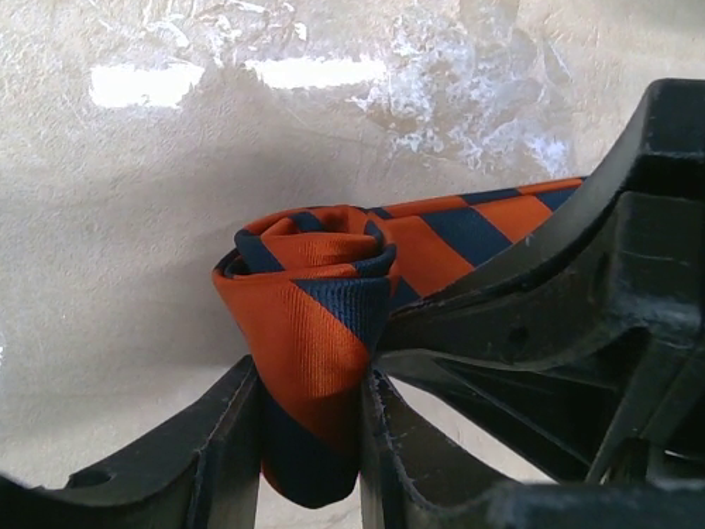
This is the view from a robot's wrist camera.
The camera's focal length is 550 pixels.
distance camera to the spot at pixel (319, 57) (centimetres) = 19
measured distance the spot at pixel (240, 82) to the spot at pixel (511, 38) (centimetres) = 11
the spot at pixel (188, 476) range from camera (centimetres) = 7
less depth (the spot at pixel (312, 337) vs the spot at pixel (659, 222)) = spot at pixel (659, 222)
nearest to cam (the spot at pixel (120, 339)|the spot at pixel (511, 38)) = spot at pixel (120, 339)
